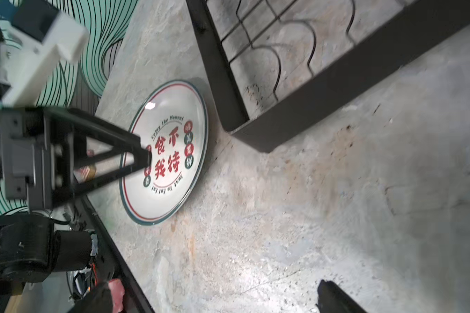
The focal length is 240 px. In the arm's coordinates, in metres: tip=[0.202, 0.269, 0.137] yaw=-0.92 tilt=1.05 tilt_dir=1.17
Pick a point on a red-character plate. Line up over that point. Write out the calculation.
Red-character plate: pixel (169, 124)
Where the gripper would land: (316, 278)
Gap right in the picture ≈ -0.188 m
Gap up in the picture ≈ 0.199 m
Picture right, in the arm's axes = (cos(yaw), sin(yaw)) = (cos(-0.92), sin(-0.92)) = (0.606, -0.796)
Picture up, in the arm's axes = (-sin(yaw), cos(yaw)) = (0.796, 0.606)
Move = gap right × picture right + gap up × picture up = -0.188 × (0.606, -0.796) + 0.199 × (0.796, 0.606) = (0.044, 0.270) m
Target = tip + move = (0.202, 0.269) + (0.044, 0.270) = (0.246, 0.539) m
Length of the move = √(0.044² + 0.270²) = 0.274 m
Lined up already (within 0.02 m)? 0.274 ≥ 0.02, so no
